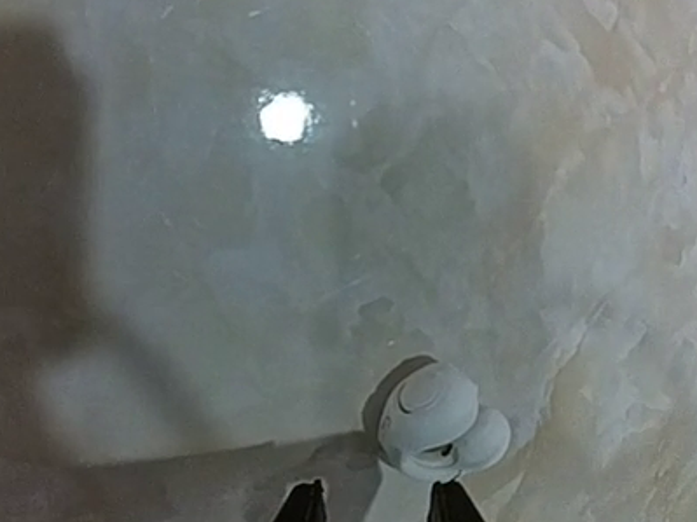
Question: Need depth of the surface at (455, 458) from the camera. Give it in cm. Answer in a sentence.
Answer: Measured from the camera, the surface at (455, 458) is 11.6 centimetres away.

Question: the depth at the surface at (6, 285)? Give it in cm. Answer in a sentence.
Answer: The surface at (6, 285) lies at roughly 8.7 centimetres from the camera.

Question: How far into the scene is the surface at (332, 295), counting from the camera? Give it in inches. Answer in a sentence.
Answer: Relative to the camera, the surface at (332, 295) sits at a depth of 4.2 inches.

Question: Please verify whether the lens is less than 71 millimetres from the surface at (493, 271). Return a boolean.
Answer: False

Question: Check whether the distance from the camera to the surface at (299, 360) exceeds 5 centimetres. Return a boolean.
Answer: True

